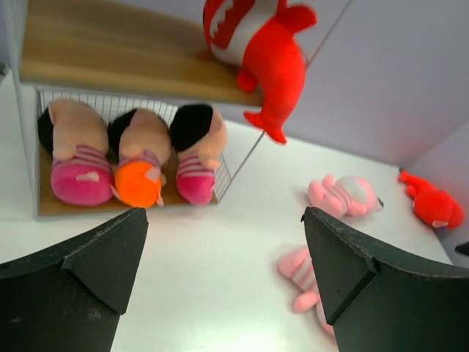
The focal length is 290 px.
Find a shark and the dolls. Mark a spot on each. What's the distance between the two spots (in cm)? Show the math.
Shark: at (260, 51), depth ≈ 32.7 cm
Dolls: at (139, 165), depth ≈ 41.9 cm
Offset in the image plane ≈ 21.1 cm
Depth offset = 41.9 - 32.7 = 9.2 cm
Straight-line distance = √(offset in the image plane² + depth offset²) = √(21.1² + 9.2²) = 23.0 cm
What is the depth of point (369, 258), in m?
0.079
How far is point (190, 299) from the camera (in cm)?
43.3
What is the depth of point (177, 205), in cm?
52.3
